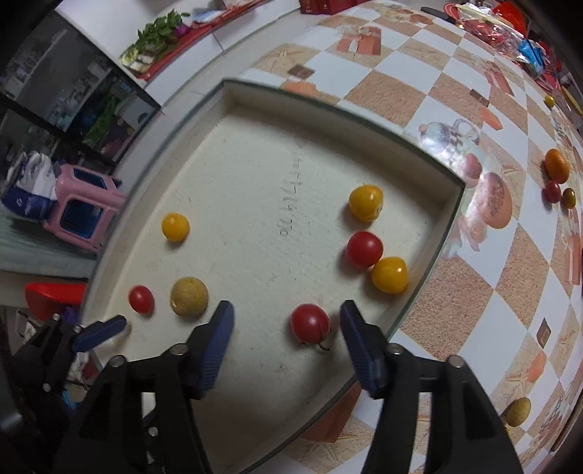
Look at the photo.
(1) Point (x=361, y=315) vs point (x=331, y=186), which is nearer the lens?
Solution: Point (x=361, y=315) is nearer.
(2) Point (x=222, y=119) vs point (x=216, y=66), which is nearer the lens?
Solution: Point (x=222, y=119) is nearer.
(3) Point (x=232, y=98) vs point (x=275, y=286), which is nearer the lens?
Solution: Point (x=275, y=286) is nearer.
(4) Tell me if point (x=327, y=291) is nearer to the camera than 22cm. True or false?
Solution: true
